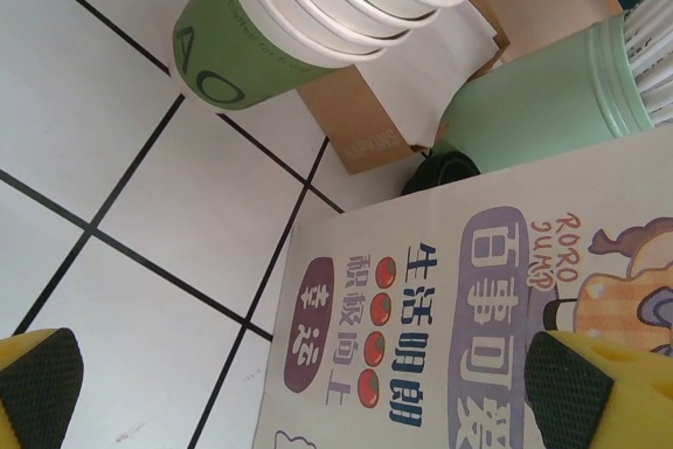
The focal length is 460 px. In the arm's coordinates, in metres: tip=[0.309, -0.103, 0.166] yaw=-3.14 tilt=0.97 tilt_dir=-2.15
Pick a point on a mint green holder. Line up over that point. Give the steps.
Mint green holder: pixel (564, 98)
Spot straight below the gripper: (88, 336)
Gap right in the image ≈ 0.260 m
Gap up in the image ≈ 0.157 m
Image right, in the arm's axes = (cos(yaw), sin(yaw)) = (cos(-3.14), sin(-3.14)) = (-1.000, -0.002)
Image up, in the arm's axes = (-sin(yaw), cos(yaw)) = (0.002, -1.000)
Move = gap right × image right + gap up × image up = 0.260 × (-1.000, -0.002) + 0.157 × (0.002, -1.000) = (-0.260, -0.158) m
Target = tip + move = (0.309, -0.103) + (-0.260, -0.158) = (0.049, -0.261) m
Distance to move = √((-0.260)² + (-0.158)²) = 0.304 m
Lined up to begin with (within 0.02 m)? 0.304 ≥ 0.02, so no
